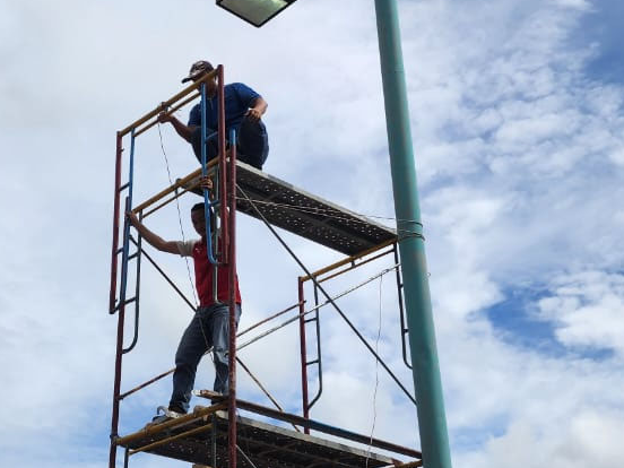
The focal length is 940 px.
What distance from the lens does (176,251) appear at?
413 inches

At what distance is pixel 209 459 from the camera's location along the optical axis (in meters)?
10.2

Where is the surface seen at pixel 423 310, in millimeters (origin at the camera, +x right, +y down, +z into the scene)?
(568, 397, 5034)

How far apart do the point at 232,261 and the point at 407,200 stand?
4547 millimetres

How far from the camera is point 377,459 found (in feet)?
35.0

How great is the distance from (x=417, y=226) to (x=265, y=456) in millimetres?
5745

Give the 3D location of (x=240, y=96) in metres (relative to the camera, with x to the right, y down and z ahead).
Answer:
(-0.83, -1.56, 10.58)

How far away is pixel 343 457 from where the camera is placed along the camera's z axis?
1047 centimetres

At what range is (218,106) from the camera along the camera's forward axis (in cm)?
1011

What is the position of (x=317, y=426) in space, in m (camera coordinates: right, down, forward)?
(0.03, 2.11, 10.40)

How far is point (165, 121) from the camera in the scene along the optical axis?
11264 millimetres

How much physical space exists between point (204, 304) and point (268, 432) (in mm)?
1573

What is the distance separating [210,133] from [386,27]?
16.0 feet

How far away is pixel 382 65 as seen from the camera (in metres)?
5.75

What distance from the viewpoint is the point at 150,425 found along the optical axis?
31.3 ft

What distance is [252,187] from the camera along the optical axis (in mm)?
10255
